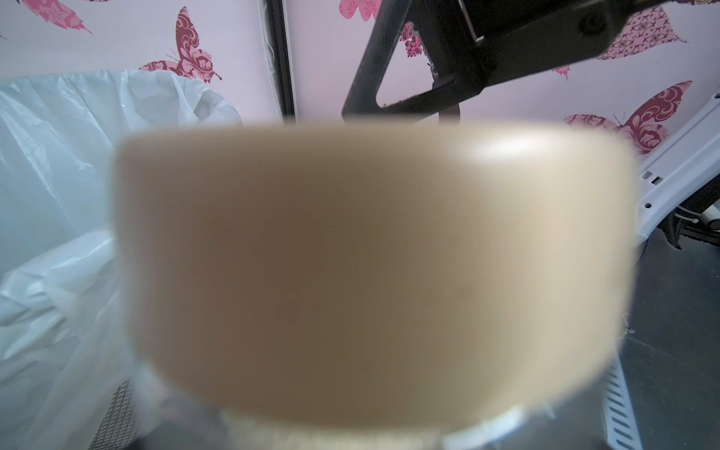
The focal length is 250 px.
Prompt: Please estimate how far the spot at 195,43 lies from the spot at 306,58. [centimetres]
Response: 28.3cm.

Prompt: The spot at 243,23 is how far from the camera in centimetres?
Response: 64.9cm.

Prompt: Which of the spot at 250,62 and the spot at 98,67 is at the greater distance from the camera?
Response: The spot at 250,62.

Prompt: camera to the spot at 306,58 distance pls
[centimetres]
Response: 73.6cm.

Prompt: From the camera, how far is the spot at 222,18 in centimetres?
Response: 59.7cm.

Prompt: The spot at 195,43 vs the spot at 597,19: is the first one nearer the camera?
Response: No.

Prompt: How far from the spot at 597,19 is the spot at 243,23 in centimetres?
Response: 79.6cm.

